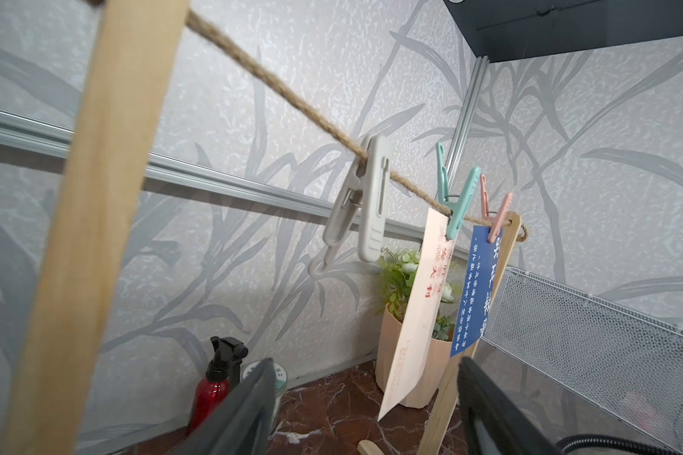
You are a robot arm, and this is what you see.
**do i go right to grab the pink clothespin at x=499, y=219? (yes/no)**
yes

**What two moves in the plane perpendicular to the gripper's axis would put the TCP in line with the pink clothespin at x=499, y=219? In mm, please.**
156 mm right, 44 mm down

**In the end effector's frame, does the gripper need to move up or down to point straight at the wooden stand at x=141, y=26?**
up

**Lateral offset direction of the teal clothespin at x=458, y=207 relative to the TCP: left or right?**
right

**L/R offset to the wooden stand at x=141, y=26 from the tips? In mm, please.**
49 mm left

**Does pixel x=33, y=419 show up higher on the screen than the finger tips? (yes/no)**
no

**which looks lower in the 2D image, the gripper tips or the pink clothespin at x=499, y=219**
the gripper tips

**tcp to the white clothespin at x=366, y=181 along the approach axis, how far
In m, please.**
0.05 m

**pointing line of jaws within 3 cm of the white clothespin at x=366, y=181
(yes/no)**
no

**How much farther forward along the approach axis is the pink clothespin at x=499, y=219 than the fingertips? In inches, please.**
8 in

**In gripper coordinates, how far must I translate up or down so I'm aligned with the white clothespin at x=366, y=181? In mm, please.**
50 mm up

